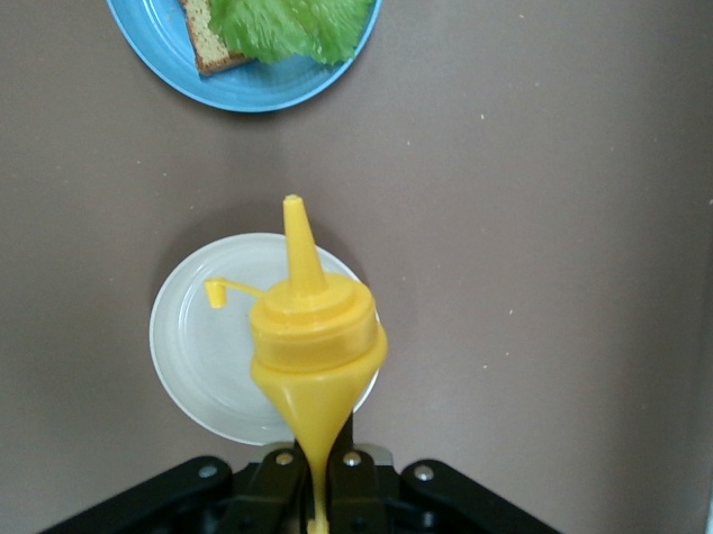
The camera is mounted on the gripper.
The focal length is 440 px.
Where in the image do you see a yellow squeeze bottle, and how far from the camera (in inches)? (Use 'can't see it' if it's out of view.)
column 310, row 336, 4.7 inches
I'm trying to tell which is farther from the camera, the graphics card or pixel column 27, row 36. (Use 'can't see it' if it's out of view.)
can't see it
